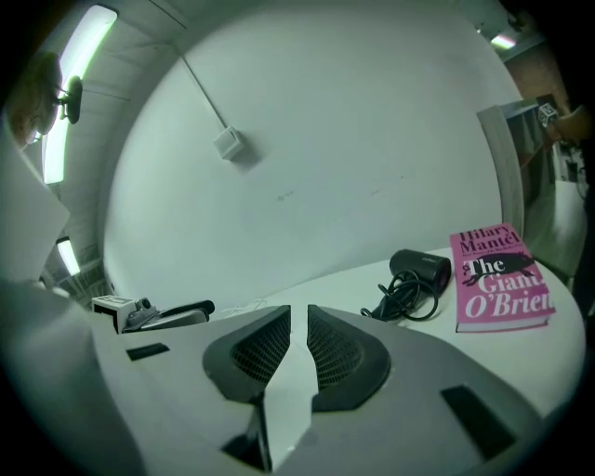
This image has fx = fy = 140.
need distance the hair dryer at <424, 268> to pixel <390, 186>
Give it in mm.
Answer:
301
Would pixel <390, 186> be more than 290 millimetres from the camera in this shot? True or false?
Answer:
true
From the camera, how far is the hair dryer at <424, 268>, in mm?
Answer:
208
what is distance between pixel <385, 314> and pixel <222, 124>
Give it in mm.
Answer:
738
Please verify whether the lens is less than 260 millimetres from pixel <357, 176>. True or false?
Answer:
false
